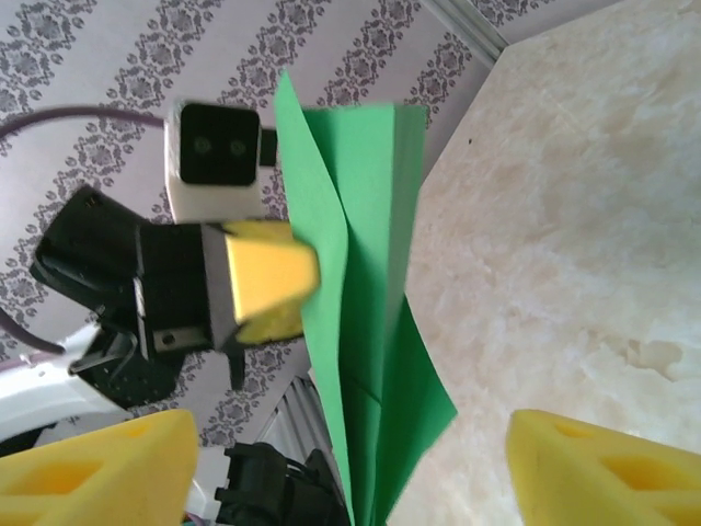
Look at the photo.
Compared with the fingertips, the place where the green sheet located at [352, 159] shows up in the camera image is higher.
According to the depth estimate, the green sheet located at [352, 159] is 13 cm from the camera.
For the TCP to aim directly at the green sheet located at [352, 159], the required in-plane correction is 0 cm to the left and 5 cm up.
